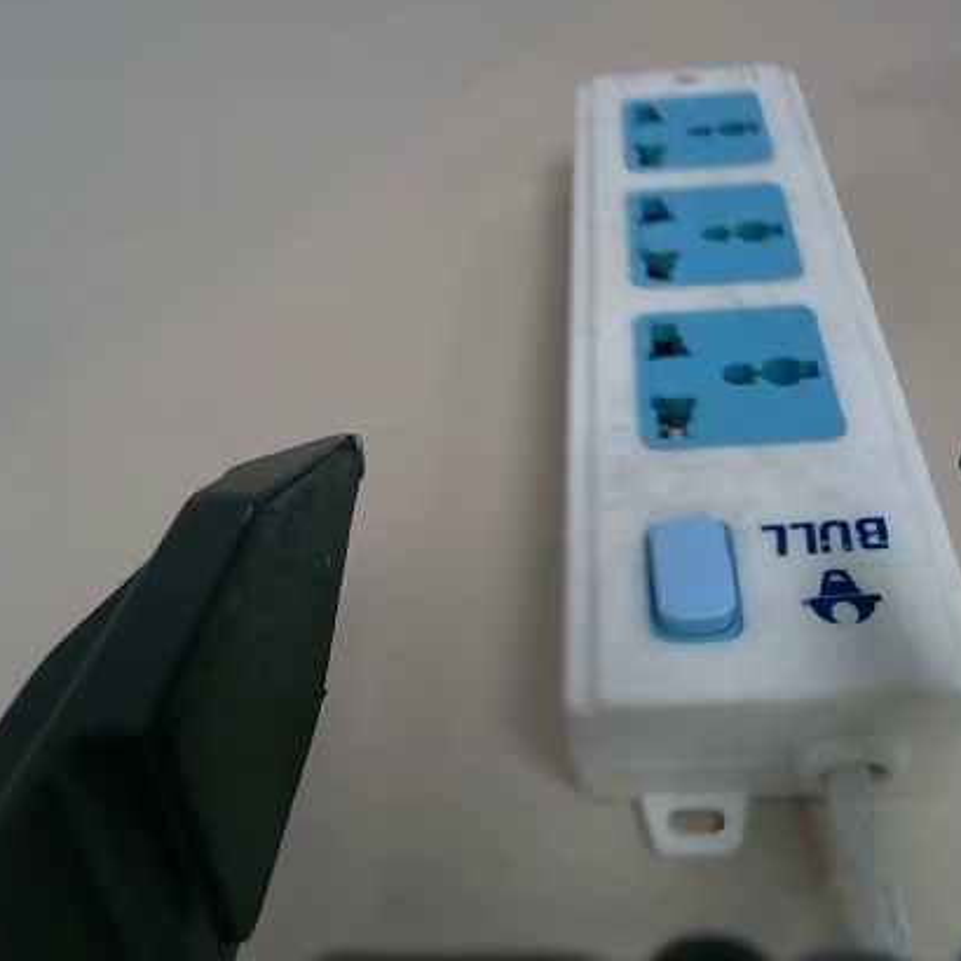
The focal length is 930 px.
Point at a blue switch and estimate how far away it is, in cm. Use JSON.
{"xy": [692, 561], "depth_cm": 12.7}
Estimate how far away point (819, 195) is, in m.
0.19
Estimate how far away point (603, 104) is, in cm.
22.3
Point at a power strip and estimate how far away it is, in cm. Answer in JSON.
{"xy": [774, 631], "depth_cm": 12.2}
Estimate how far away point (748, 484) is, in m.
0.14
